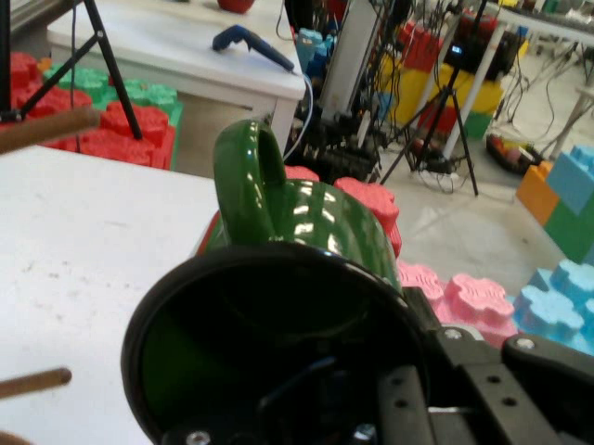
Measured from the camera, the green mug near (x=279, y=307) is 7.0 in away.
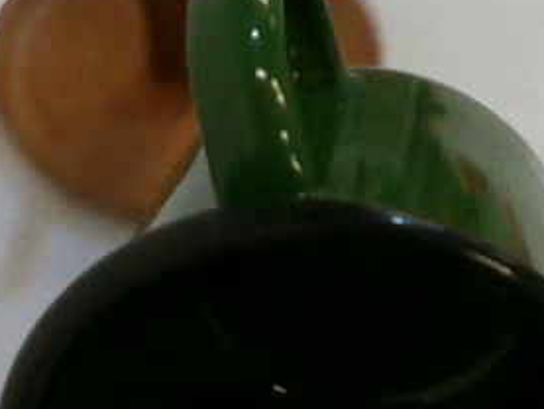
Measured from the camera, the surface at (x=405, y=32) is 18.6 in away.
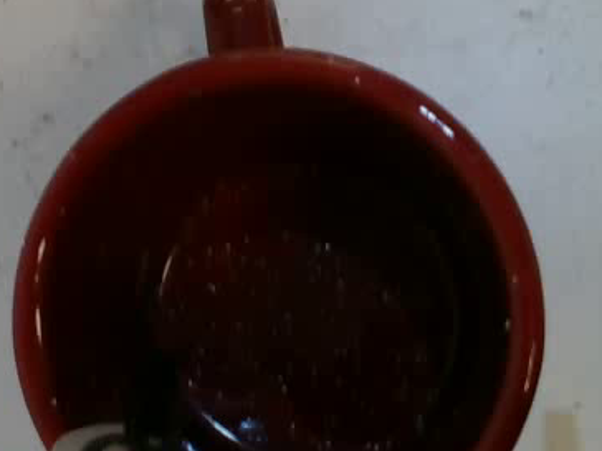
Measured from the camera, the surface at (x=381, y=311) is 9.8 in away.
